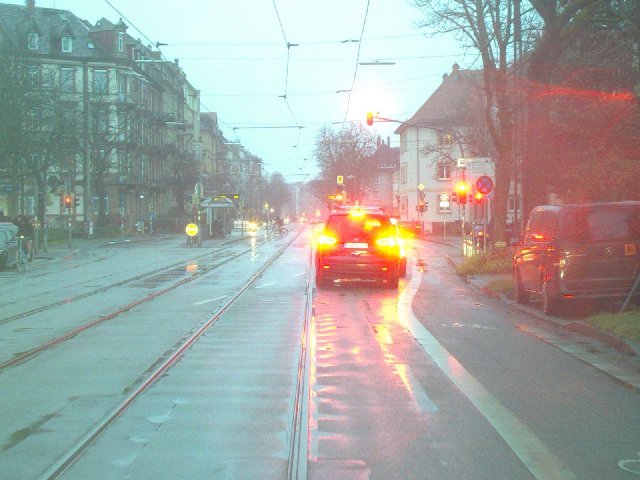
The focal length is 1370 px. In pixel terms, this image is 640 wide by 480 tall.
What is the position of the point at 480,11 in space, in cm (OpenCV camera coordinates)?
(458, -650, 3914)

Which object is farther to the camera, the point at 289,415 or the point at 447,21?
the point at 447,21

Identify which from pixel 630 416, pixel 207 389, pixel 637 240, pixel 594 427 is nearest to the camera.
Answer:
pixel 594 427

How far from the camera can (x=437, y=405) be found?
11.3 m

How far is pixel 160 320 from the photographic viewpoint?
20184 millimetres

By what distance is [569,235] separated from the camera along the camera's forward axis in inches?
882

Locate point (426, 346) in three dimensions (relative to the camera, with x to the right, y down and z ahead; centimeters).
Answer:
(129, 128, 1658)

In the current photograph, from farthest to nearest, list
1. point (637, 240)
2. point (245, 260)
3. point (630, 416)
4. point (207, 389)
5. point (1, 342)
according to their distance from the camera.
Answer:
point (245, 260), point (637, 240), point (1, 342), point (207, 389), point (630, 416)

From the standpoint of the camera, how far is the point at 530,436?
32.1 ft

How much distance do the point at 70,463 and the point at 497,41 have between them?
109 feet

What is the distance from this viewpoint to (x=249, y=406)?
36.4ft

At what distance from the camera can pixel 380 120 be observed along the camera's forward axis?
59969 mm

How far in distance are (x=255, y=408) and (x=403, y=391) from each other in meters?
1.73

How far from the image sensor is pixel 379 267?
29.9 m

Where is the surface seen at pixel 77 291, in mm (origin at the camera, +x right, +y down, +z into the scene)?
(-5095, 1083, 28803)

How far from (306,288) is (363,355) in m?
14.4

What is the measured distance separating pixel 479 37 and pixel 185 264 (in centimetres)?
3649

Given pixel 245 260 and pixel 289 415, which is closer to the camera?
pixel 289 415

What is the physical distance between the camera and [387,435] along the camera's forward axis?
9774 millimetres

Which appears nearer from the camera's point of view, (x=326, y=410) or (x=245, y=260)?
(x=326, y=410)

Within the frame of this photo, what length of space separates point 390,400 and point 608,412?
1.84 m

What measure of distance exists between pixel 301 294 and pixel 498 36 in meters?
12.5

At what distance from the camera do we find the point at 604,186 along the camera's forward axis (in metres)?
40.5
